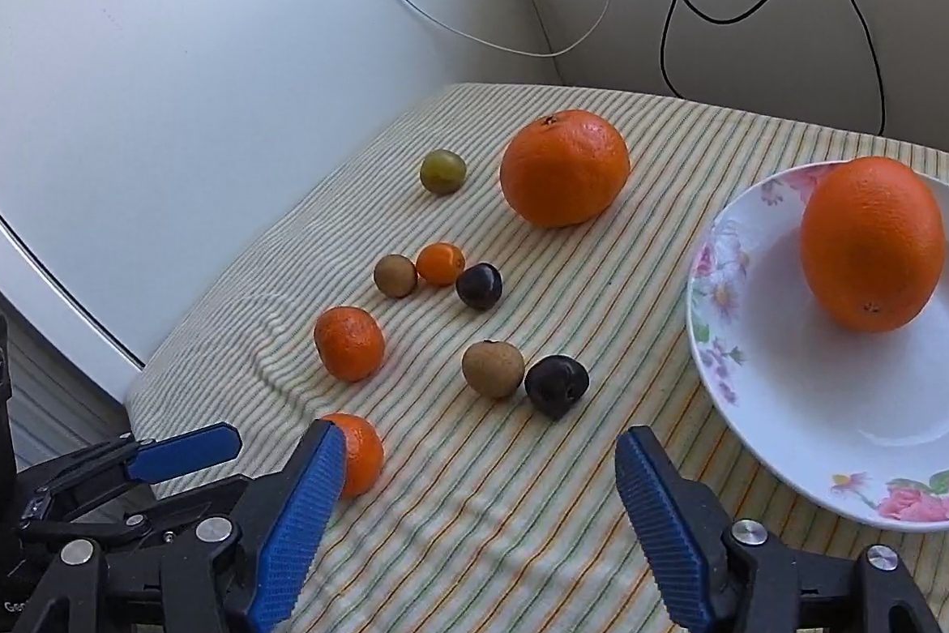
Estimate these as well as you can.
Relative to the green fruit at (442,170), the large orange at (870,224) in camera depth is closer.
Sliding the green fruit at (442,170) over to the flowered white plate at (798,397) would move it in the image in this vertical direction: down.
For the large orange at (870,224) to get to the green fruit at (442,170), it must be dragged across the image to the left.
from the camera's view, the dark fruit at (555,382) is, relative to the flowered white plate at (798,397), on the left.
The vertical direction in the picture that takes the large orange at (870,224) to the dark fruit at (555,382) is down.
